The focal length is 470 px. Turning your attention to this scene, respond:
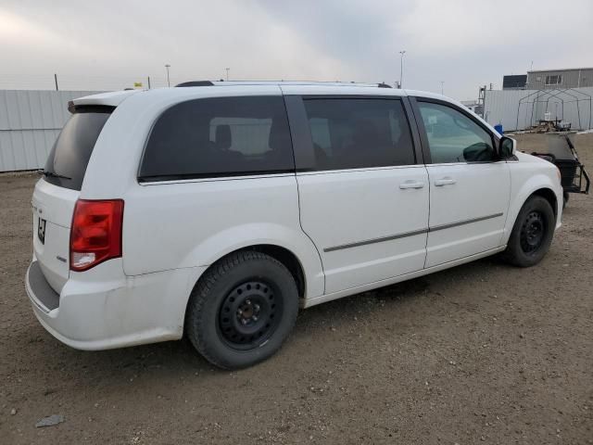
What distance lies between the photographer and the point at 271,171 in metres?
3.02

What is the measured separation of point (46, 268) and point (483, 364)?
2862mm

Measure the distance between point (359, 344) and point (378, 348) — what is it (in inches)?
5.5

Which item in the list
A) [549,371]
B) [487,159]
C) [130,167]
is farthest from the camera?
[487,159]

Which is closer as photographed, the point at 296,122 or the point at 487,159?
the point at 296,122

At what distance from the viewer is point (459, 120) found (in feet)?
13.8

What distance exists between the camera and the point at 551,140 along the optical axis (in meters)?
7.77

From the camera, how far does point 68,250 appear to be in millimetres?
2561

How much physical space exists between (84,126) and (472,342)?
3010 millimetres

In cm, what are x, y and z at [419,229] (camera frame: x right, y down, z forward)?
(98, 6, 374)

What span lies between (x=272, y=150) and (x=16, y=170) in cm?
1277

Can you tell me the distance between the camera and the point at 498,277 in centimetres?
465

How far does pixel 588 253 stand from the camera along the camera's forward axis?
17.3ft

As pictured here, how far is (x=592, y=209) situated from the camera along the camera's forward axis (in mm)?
7473

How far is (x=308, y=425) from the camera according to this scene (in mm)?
2570

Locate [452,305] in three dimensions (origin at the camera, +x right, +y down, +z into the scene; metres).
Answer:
(1.35, 0.72, 4.04)

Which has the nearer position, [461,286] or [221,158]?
[221,158]

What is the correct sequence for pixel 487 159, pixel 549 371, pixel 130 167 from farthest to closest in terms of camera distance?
1. pixel 487 159
2. pixel 549 371
3. pixel 130 167

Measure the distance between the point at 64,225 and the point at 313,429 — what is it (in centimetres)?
177

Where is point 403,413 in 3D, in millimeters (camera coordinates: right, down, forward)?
(607, 1080, 2652)

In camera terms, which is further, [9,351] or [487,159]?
[487,159]

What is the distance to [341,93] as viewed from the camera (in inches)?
136

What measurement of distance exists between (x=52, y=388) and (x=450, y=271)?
12.3 ft
